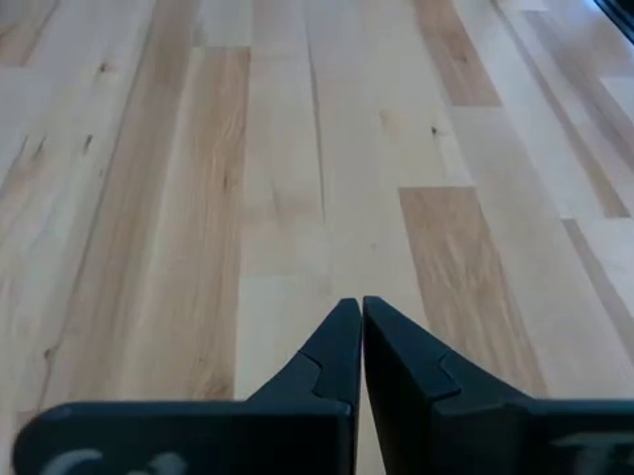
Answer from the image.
<question>What's the distance to the point at (x=56, y=396) from the camera position?
[a] 16.5 centimeters [b] 29.0 centimeters</question>
<answer>a</answer>
<question>the camera and the point at (x=423, y=214) less than 10 centimeters apart?
[a] No [b] Yes</question>
<answer>a</answer>
<question>The point at (x=9, y=90) and the point at (x=336, y=281): which one is nearer to the camera?
[a] the point at (x=336, y=281) [b] the point at (x=9, y=90)</question>
<answer>a</answer>
<question>how far away is the point at (x=313, y=202) from the point at (x=336, y=281)
[a] 19.9 centimeters [b] 2.6 centimeters [c] 10.1 centimeters [d] 5.1 centimeters</question>
<answer>d</answer>
<question>Any idea how far the point at (x=9, y=90) is from the point at (x=423, y=214)?
[a] 10.1 centimeters [b] 6.1 centimeters [c] 16.6 centimeters [d] 27.2 centimeters</question>
<answer>d</answer>
<question>What's the z-distance of the point at (x=556, y=147) from the camera?
[a] 27.3 centimeters [b] 12.5 centimeters [c] 131.1 centimeters [d] 59.8 centimeters</question>
<answer>a</answer>
<question>the depth at the point at (x=81, y=189)?
[a] 40.4 centimeters [b] 23.1 centimeters</question>
<answer>b</answer>
